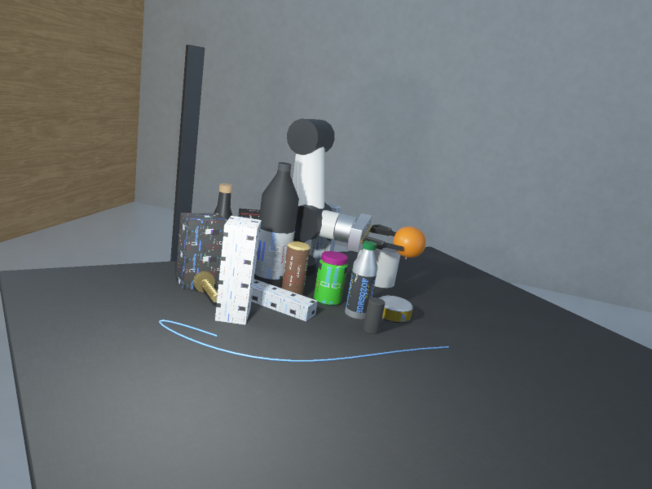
[request] Looking at this photo, what's the depth of the bottle at (276, 226)?
[reply] 1.20 m
[request] Say the depth of the bolt at (205, 284).
[reply] 1.17 m
[request] Looking at this photo, what's the depth of the point at (376, 288)?
[reply] 1.41 m
[request] How far off is the point at (41, 374) from whoever took this picture?
[reply] 0.81 m
[request] How far are the bolt at (205, 284) and the bottle at (276, 226) from each other?
[reply] 0.21 m
